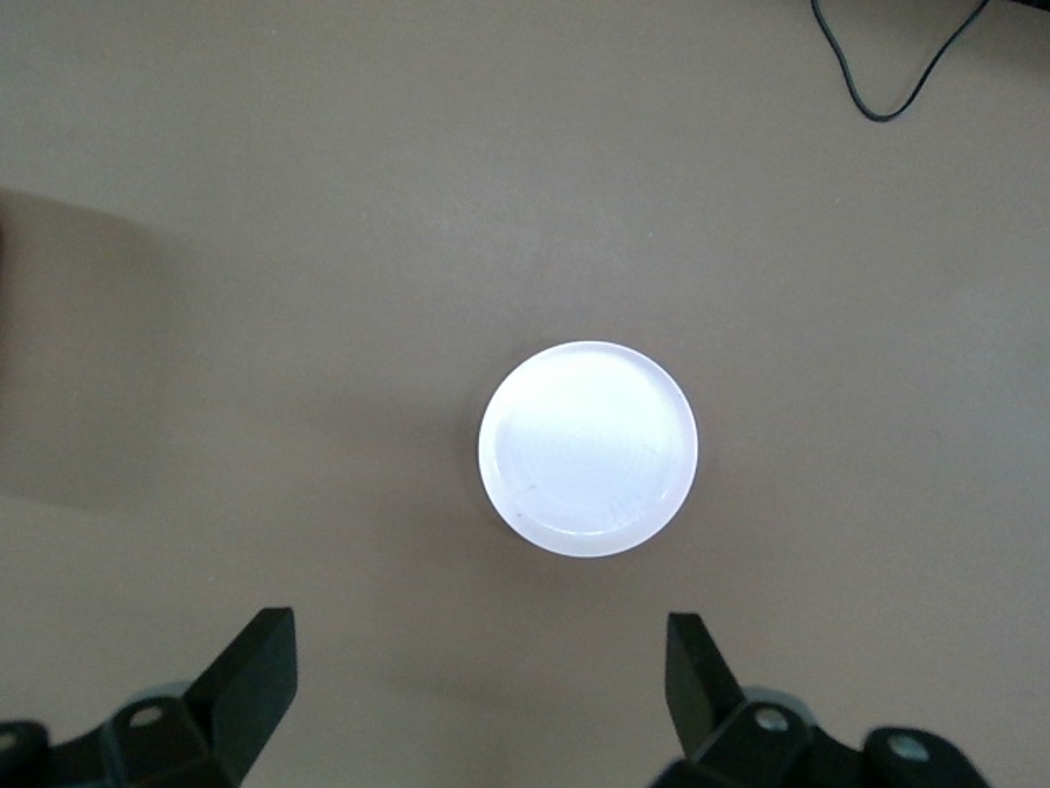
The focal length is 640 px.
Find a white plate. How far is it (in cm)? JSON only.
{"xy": [588, 444], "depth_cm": 55.0}
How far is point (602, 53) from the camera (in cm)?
51.9
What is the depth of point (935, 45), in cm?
51.9
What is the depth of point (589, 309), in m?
0.541
